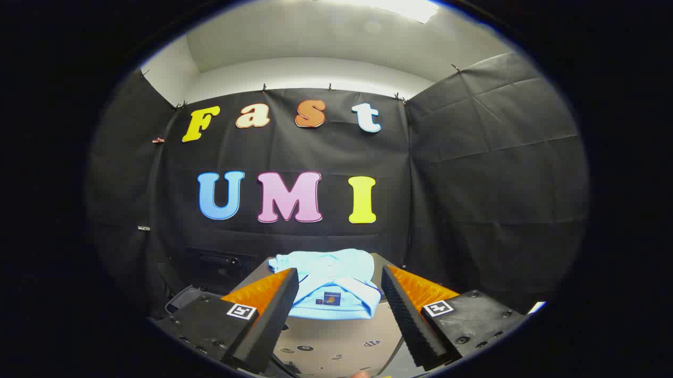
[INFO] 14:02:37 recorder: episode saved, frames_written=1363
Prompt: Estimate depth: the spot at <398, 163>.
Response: 111.3 centimetres

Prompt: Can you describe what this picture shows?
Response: A fisheye view shows a two-fingered gripper in front of a light blue folded garment on a table, with black curtains behind it bearing colourful letters that spell "Fast UMI".

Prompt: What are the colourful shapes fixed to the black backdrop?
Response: They are large decorative letters.

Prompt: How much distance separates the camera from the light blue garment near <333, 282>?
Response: 29.1 centimetres

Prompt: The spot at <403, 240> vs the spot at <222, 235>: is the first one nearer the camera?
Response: no

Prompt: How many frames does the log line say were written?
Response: The log line says 1363 frames were written.

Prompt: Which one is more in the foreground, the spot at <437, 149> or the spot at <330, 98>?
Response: the spot at <437, 149>

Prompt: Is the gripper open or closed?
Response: It is open.

